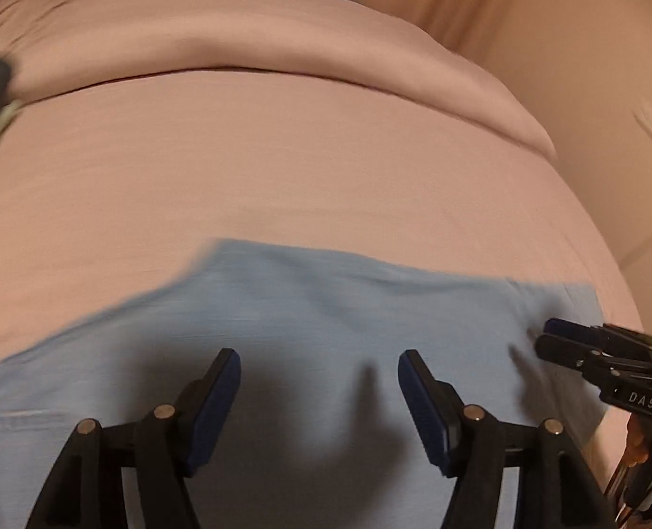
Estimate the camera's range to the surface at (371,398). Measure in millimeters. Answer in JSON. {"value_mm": 131}
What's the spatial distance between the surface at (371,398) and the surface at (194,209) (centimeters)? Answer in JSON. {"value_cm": 15.0}
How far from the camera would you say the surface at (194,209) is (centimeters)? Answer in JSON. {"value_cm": 16.9}
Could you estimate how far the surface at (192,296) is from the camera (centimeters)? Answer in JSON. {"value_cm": 13.3}
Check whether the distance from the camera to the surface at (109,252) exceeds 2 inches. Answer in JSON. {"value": true}
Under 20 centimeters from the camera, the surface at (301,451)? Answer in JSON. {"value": true}
